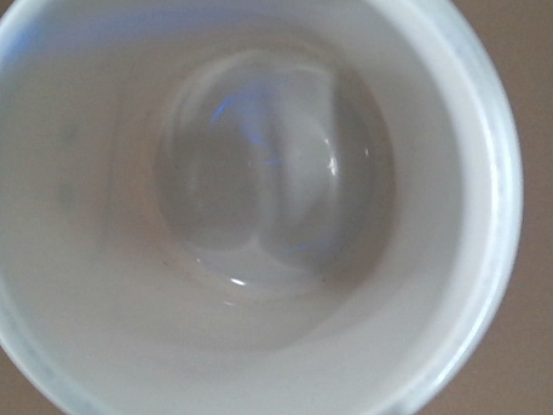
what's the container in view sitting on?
A plain brownish surface.
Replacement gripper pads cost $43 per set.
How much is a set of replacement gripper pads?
$43 per set.
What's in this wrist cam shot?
A blurry close-up looking down into a pale, round cup-like container on a plain brownish surface.
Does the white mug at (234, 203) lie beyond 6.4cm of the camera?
yes
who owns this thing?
Can't tell from the photo.
